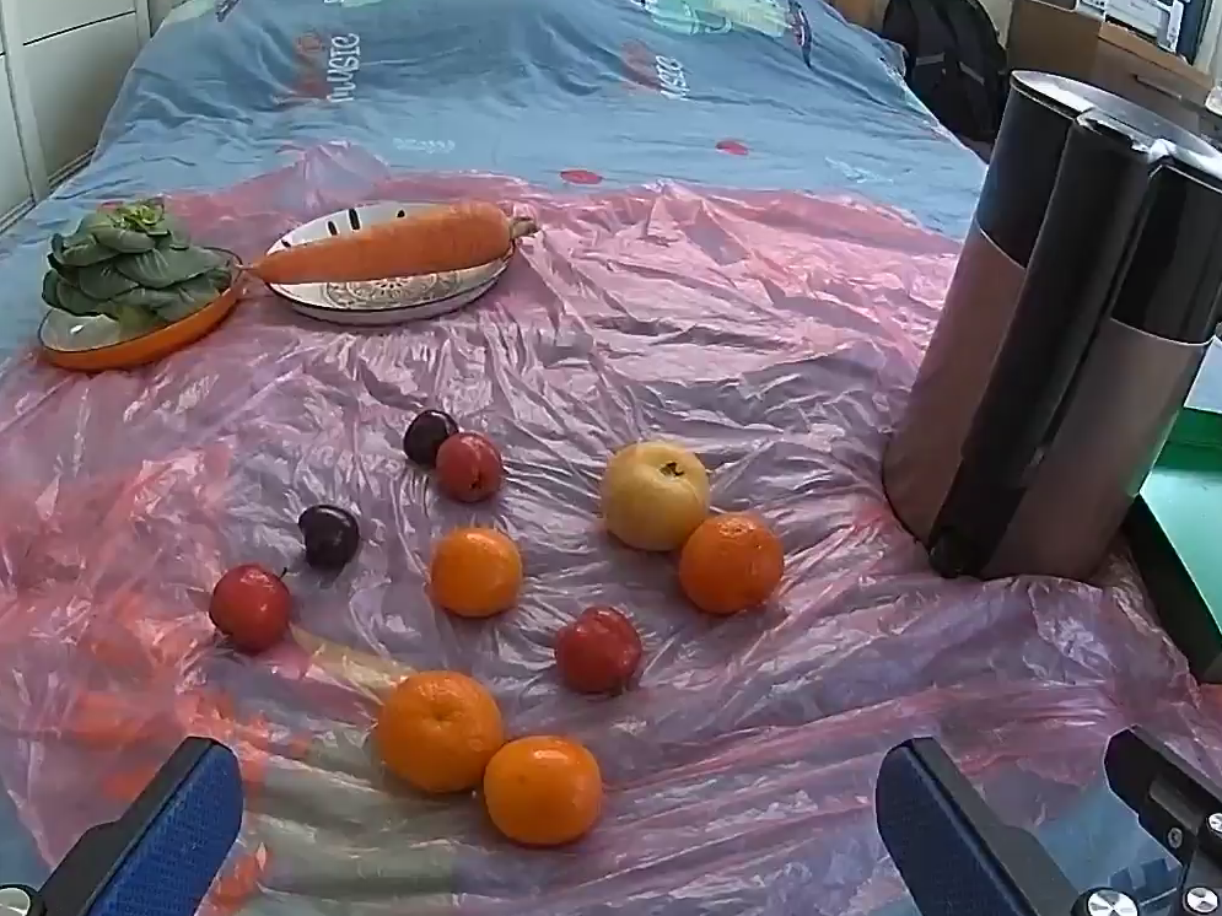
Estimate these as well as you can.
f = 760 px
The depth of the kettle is 0.185 m.
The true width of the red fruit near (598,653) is 0.033 m.
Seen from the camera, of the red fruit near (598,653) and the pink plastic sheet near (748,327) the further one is the pink plastic sheet.
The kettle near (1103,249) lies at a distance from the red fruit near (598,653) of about 0.237 m.
